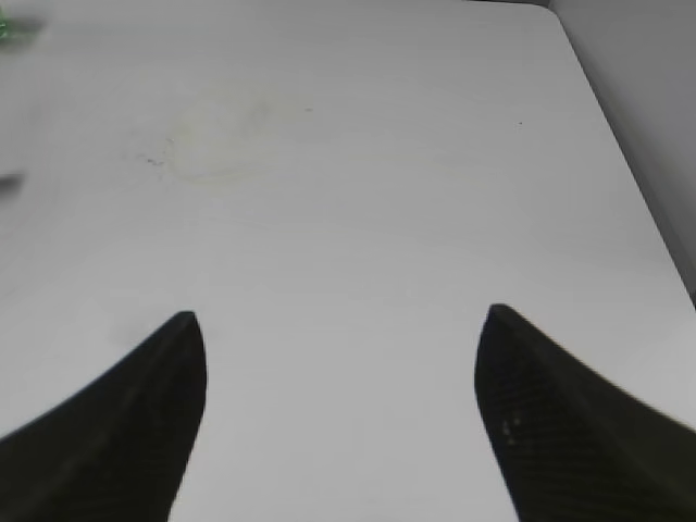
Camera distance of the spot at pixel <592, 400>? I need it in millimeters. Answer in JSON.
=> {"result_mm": 82}
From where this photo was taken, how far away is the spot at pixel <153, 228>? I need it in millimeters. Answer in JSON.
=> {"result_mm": 387}
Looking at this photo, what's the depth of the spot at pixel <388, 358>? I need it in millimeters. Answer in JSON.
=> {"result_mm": 336}
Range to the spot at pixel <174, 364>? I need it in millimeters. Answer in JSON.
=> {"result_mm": 99}
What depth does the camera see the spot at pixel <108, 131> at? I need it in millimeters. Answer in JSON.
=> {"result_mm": 447}
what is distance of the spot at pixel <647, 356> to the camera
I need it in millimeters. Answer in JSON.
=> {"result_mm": 348}
